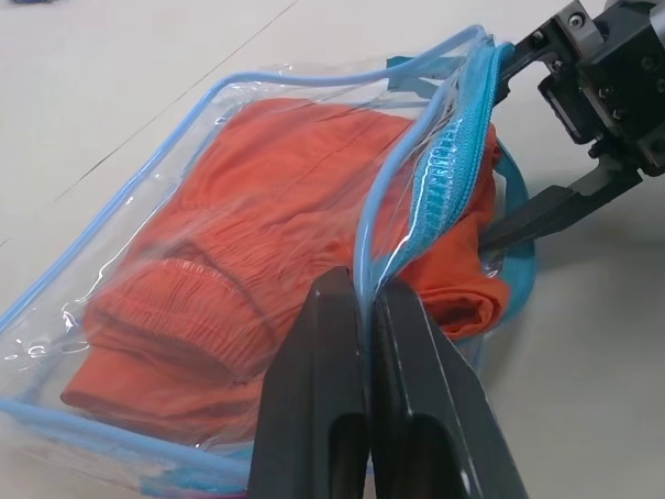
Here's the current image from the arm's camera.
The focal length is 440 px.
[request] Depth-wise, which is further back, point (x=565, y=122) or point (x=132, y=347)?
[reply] point (x=565, y=122)
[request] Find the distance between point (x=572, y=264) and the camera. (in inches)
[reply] 7.6
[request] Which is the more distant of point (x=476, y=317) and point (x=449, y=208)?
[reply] point (x=476, y=317)
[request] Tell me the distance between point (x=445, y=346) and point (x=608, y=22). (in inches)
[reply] 6.7
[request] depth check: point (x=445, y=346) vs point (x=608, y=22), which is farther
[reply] point (x=608, y=22)
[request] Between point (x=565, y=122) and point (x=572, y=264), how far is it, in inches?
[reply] 2.5
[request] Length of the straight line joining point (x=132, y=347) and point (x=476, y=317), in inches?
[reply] 4.9
